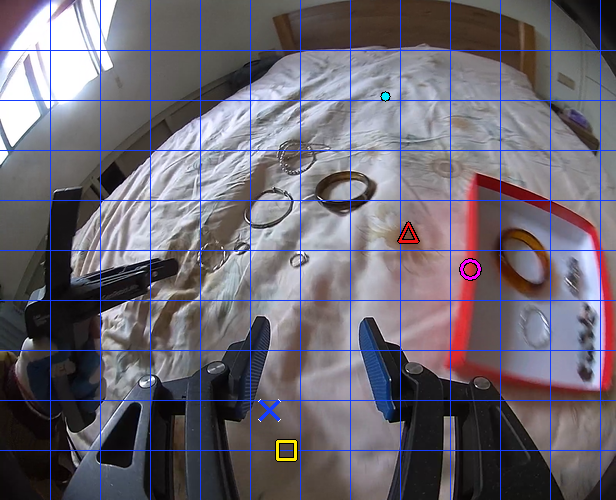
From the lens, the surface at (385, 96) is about 49 centimetres away.
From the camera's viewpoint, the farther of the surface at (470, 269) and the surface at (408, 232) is the surface at (408, 232).
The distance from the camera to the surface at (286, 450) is 14 centimetres.
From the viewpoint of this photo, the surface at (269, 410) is 17 centimetres away.
